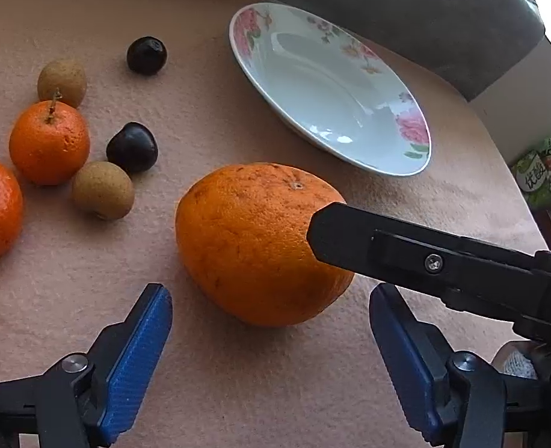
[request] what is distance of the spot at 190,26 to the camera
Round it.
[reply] 24 cm
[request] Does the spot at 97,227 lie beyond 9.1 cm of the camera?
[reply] yes
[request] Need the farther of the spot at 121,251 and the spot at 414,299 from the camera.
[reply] the spot at 414,299
